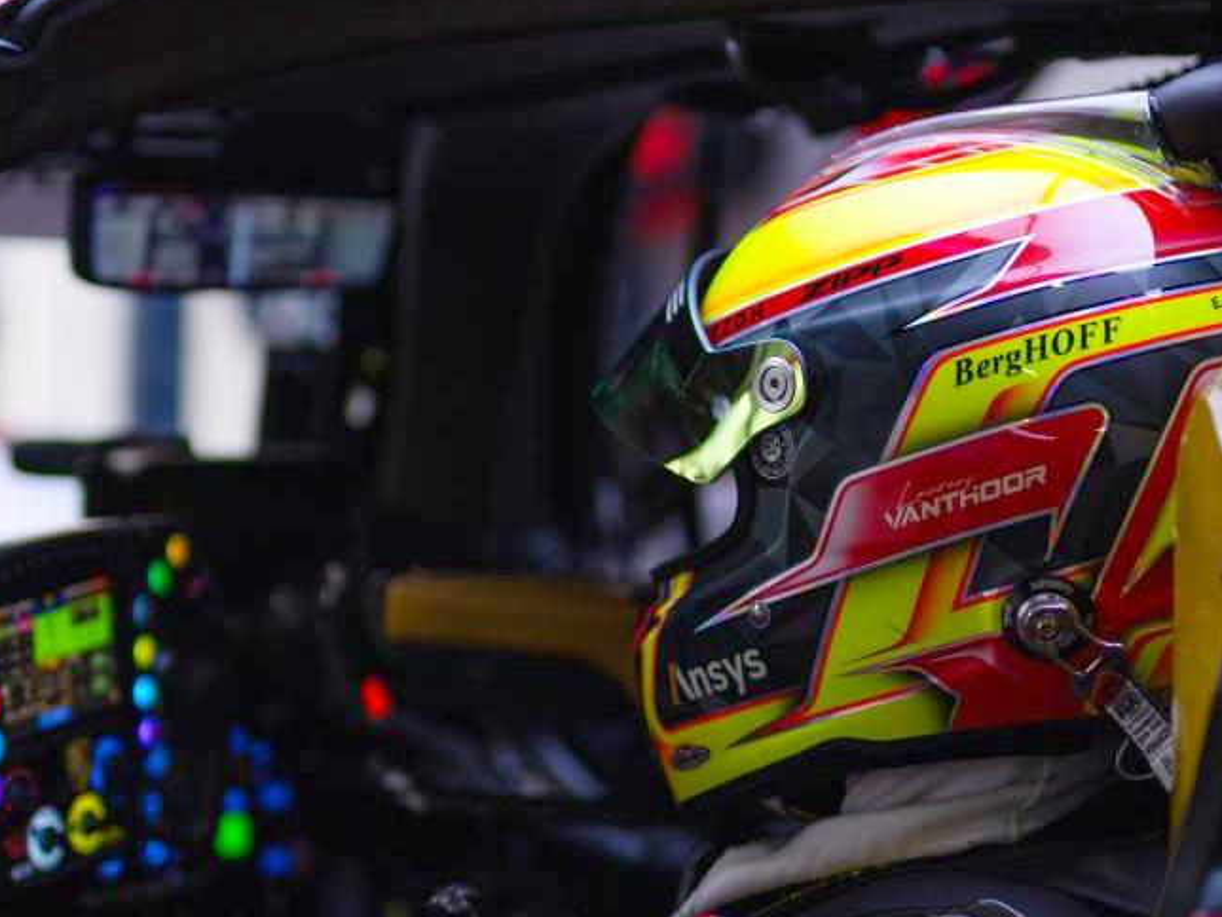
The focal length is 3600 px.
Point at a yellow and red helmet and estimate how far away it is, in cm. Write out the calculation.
Pixel: (930, 439)
Opposite edges: (691, 804), (1147, 103)
Apparent size = √((1147 − 691)² + (804 − 103)²) = 836 px
Actual size ≈ 32.2 cm
Distance from the camera = focal length × actual size ÷ apparent size = 3600 × 32.2 ÷ 836 = 138.7 cm
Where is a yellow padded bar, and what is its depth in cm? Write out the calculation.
Pixel: (517, 617)
Opposite edges: (380, 600), (632, 631)
Apparent size = √((632 − 380)² + (631 − 600)²) = 254 px
Actual size ≈ 16.3 cm
Distance from the camera = focal length × actual size ÷ apparent size = 3600 × 16.3 ÷ 254 = 231.0 cm
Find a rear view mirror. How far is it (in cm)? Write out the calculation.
Pixel: (226, 236)
Opposite edges: (71, 232), (389, 243)
Apparent size = √((389 − 71)² + (243 − 232)²) = 318 px
Actual size ≈ 18.6 cm
Distance from the camera = focal length × actual size ÷ apparent size = 3600 × 18.6 ÷ 318 = 210.6 cm
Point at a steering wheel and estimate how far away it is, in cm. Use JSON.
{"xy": [42, 748], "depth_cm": 170.8}
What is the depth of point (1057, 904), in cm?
134.3
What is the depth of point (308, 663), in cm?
220.2
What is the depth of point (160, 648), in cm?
183.1
